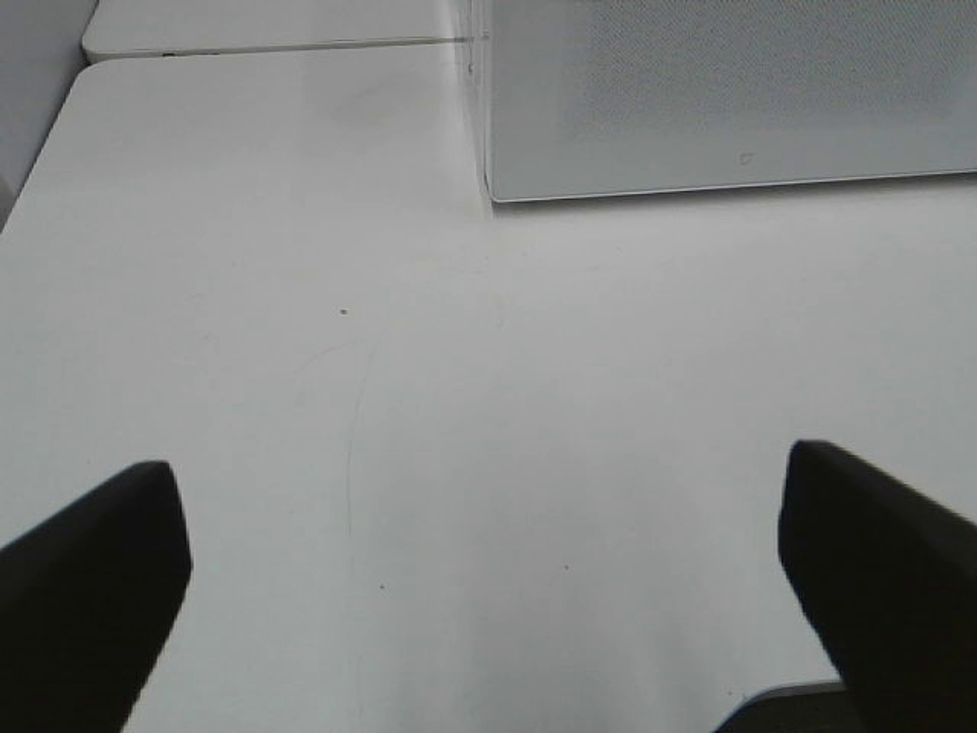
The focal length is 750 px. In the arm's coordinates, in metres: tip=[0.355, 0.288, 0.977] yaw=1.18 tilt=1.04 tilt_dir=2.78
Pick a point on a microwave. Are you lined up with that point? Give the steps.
Microwave: pixel (733, 93)
Going straight down, the gripper lands: below the picture
Offset right in the picture ~ 0.157 m
Offset up in the picture ~ 0.374 m
Picture right, in the arm's axes = (cos(yaw), sin(yaw)) = (cos(1.18), sin(1.18)) = (0.381, 0.925)
Picture up, in the arm's axes = (-sin(yaw), cos(yaw)) = (-0.925, 0.381)
Move = offset right * picture right + offset up * picture up = 0.157 * (0.381, 0.925) + 0.374 * (-0.925, 0.381) = (-0.286, 0.288) m
Target = tip + move = (0.355, 0.288) + (-0.286, 0.288) = (0.069, 0.576) m
Distance to move = sqrt((-0.286)**2 + 0.288**2) = 0.406 m
Lined up (within 0.02 m)? 0.406 >= 0.02, so no
